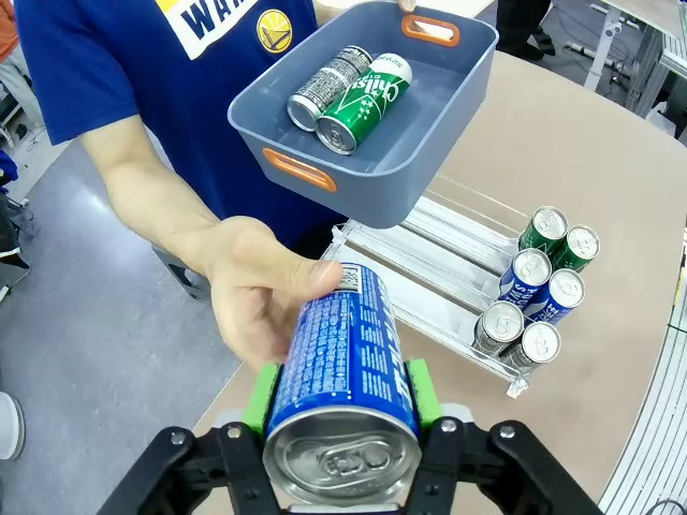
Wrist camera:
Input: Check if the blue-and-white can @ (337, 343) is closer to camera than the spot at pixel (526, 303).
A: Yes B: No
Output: A: Yes
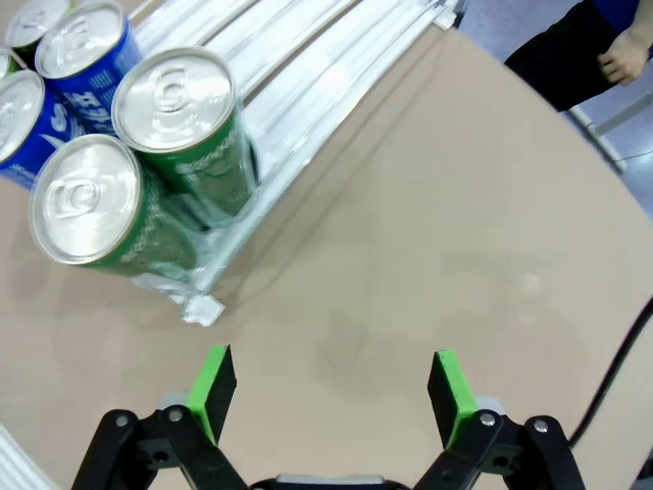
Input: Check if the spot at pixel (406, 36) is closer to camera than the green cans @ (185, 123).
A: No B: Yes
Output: A: No
